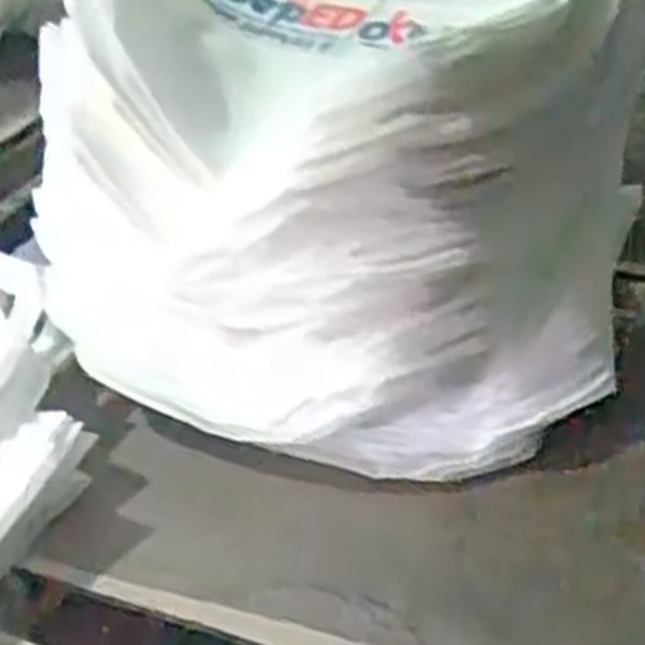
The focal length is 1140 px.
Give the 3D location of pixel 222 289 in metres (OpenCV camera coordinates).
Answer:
(-0.062, -0.021, 0.717)

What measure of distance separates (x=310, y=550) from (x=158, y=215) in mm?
228

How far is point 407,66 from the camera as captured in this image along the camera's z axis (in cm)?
65.7

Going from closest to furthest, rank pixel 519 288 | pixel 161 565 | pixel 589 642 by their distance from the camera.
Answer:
pixel 589 642, pixel 161 565, pixel 519 288

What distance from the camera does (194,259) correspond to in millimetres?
707

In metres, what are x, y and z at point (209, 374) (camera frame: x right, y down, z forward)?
(-0.073, 0.034, 0.746)

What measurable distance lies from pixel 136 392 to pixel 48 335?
107mm

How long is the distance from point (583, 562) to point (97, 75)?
1.388 ft

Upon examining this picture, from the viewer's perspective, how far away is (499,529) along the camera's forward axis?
71.3 cm

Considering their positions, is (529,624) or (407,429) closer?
(529,624)

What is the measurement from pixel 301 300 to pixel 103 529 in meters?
0.195

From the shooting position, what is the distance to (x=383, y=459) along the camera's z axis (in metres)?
0.767

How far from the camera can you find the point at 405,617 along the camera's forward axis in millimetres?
665

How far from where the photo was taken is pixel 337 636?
655 millimetres

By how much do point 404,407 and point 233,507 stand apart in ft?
0.432

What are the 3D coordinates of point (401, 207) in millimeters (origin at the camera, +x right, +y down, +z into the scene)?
(48, -70, 691)

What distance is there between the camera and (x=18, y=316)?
79.6 centimetres

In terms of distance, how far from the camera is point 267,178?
2.227ft

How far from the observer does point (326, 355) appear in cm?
72.3

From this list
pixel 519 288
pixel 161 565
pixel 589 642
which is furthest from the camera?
pixel 519 288

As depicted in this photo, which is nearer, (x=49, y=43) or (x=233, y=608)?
(x=233, y=608)

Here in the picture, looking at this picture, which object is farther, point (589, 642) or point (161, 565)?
point (161, 565)

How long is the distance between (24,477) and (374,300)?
0.766 feet
